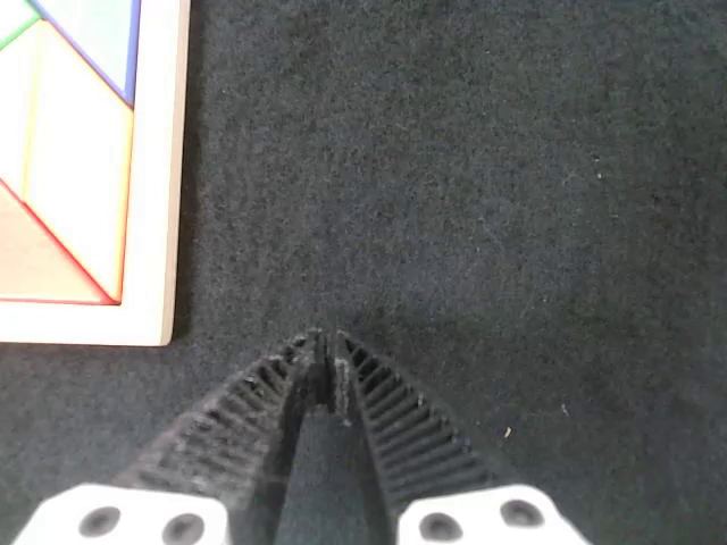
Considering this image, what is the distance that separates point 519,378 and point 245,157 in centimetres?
10.9

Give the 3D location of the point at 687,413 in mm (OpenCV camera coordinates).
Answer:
(103, 46, 161)

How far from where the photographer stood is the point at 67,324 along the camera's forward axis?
0.490ft

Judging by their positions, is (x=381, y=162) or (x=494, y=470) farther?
(x=381, y=162)

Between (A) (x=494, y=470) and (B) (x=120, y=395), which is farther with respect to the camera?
(B) (x=120, y=395)

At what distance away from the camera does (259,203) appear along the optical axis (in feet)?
0.526

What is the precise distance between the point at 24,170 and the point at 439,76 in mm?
129

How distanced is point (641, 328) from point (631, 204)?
0.039m

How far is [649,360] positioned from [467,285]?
0.201ft

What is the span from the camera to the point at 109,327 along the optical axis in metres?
0.152

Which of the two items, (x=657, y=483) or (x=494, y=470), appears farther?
(x=657, y=483)

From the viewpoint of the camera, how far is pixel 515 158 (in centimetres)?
16.4

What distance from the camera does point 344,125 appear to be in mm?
162

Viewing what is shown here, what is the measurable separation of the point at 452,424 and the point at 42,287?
0.124m

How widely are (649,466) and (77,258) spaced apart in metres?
0.184

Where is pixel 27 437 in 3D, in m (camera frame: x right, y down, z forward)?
(-0.099, 0.052, 0.155)

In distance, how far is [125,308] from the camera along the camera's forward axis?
15.2 centimetres

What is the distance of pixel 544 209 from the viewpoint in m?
0.163

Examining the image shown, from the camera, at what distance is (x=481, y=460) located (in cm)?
9.1

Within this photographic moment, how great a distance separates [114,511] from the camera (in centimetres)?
7.9

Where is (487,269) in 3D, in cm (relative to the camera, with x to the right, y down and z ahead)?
(4.1, 0.1, 16.2)
